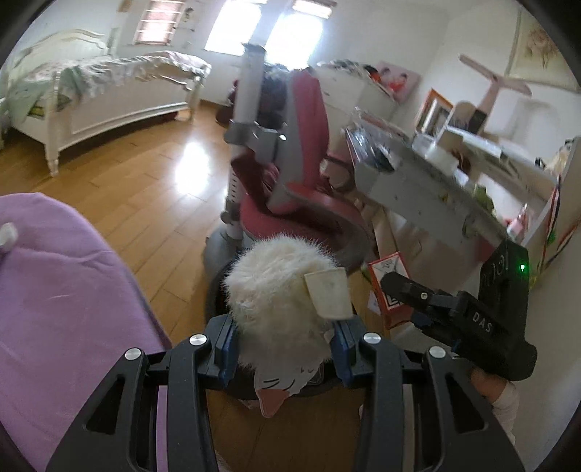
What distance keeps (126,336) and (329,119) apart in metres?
2.366

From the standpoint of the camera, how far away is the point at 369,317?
3.609ft

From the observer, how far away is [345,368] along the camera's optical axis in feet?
0.234

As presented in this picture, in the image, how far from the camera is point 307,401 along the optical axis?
2.015 ft

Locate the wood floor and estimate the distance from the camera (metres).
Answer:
[137, 188], 1.071 metres

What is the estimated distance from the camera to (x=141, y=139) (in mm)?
1481

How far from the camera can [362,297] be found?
1.211 meters

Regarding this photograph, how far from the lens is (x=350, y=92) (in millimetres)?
1711

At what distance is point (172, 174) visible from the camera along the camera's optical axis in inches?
50.86

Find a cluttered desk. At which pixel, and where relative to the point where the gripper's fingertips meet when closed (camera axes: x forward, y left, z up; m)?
(428, 188), offset (0.167, -0.227, 0.120)

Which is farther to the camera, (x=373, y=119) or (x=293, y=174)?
(x=373, y=119)

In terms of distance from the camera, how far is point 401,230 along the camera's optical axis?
48.49 inches

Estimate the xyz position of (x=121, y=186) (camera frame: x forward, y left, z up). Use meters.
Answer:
(1.026, 0.964, 0.328)

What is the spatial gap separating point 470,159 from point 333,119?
5.255 feet

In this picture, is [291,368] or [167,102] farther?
[167,102]

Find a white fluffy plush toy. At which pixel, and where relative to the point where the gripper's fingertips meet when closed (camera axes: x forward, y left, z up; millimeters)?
[279,301], offset (-37, 2, 10)

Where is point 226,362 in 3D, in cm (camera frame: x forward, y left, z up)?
(7.4, 2.2, -4.5)

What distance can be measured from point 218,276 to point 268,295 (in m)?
0.276

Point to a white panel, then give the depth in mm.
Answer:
[330, 294], 93 mm

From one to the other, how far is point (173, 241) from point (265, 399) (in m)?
0.962
